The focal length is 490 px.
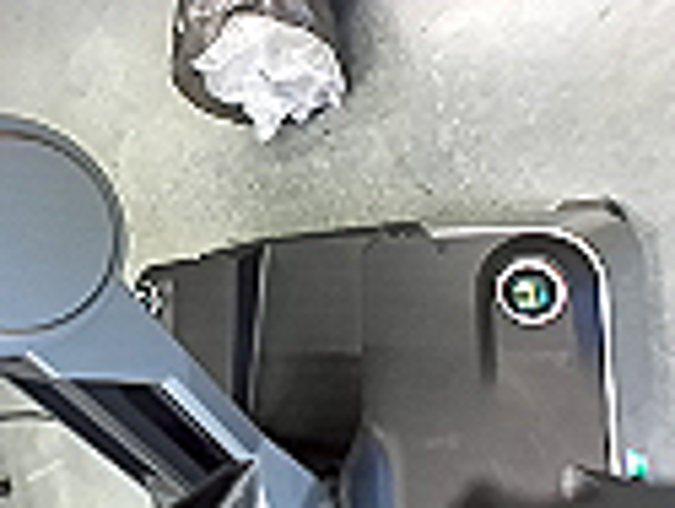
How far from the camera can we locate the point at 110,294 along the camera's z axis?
314mm

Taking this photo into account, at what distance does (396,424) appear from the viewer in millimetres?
467

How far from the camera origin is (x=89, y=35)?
122.6 centimetres

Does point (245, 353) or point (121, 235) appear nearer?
point (121, 235)

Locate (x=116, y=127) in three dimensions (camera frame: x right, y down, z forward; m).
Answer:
(-0.536, -0.309, 1.191)

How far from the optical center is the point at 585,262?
38.1 cm

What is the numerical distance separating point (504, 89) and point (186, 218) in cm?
69.9

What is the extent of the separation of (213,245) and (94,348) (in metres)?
0.726

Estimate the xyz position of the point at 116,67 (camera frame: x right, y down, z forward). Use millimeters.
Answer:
(-529, -447, 1175)

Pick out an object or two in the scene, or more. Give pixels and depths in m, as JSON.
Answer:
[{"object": "grey jointed bar", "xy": [13, 229], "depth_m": 0.273}, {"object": "ringed round fitting", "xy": [531, 294], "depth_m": 0.391}]

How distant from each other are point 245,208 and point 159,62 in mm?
414

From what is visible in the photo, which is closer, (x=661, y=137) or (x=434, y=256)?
(x=434, y=256)

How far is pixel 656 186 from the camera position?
582 millimetres

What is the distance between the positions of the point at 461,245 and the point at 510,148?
11.90 inches

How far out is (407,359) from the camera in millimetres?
466

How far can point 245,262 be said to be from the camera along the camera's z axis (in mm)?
638

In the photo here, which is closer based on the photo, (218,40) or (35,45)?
(218,40)

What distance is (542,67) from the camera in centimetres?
65.0
